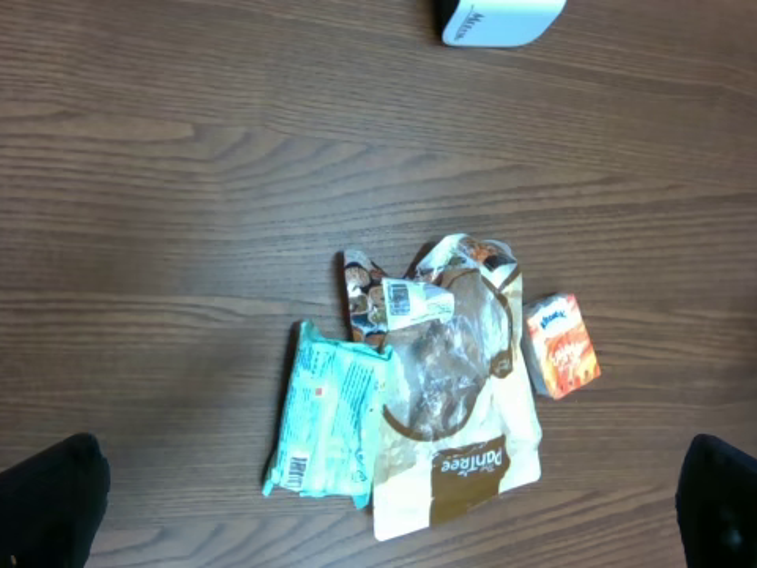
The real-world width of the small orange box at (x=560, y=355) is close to 6 centimeters.
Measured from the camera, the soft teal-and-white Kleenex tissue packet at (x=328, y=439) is 36 centimeters away.
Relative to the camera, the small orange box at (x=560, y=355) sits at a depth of 41 centimeters.
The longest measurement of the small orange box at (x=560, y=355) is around 8 centimeters.
